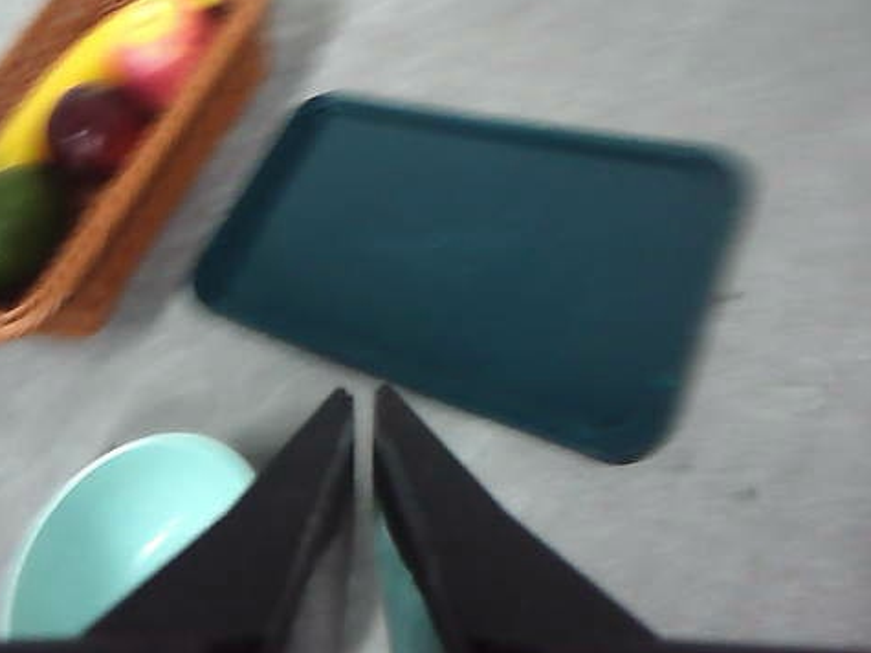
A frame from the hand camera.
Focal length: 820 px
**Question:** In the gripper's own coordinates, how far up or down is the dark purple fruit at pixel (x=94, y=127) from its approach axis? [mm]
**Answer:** Down: 60 mm

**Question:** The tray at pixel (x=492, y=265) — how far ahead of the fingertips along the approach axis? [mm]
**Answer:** 268 mm

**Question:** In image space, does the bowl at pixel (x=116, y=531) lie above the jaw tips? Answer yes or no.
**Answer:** No

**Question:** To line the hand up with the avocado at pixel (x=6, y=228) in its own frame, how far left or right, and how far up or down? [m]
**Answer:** Left: 0.205 m, down: 0.110 m

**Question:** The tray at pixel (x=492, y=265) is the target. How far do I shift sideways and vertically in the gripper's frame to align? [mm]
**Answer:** Right: 66 mm, down: 99 mm

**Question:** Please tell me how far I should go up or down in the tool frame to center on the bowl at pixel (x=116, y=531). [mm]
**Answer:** Down: 196 mm

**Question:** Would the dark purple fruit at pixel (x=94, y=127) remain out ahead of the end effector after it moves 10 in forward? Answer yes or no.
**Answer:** Yes

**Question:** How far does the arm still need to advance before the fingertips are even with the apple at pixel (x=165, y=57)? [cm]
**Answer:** 41.7 cm

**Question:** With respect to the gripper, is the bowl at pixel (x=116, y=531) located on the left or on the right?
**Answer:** Left

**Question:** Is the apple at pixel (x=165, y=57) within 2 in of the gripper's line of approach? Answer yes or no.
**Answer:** No

